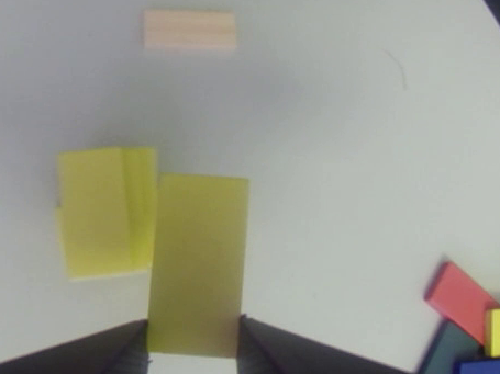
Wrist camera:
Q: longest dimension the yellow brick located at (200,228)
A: 1.9 inches
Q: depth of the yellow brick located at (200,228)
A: 5.3 inches
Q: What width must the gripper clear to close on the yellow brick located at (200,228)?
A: 0.9 inches
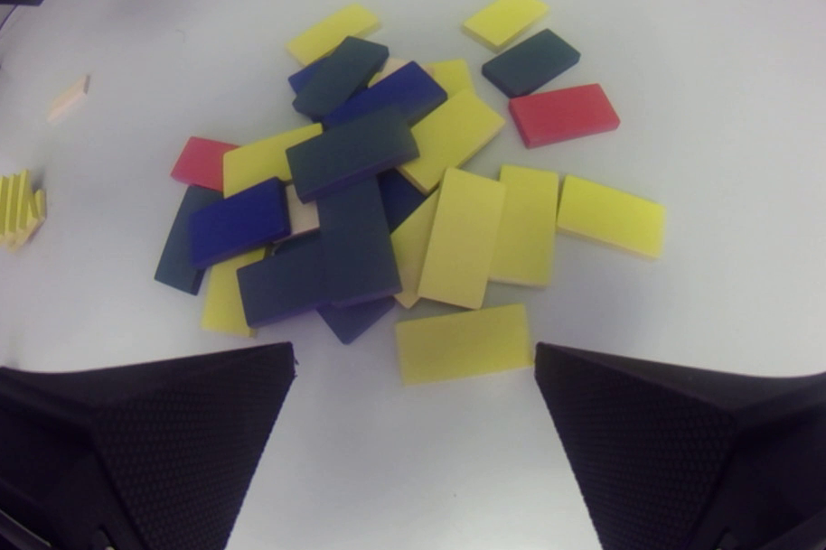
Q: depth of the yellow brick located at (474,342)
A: 5.0 inches
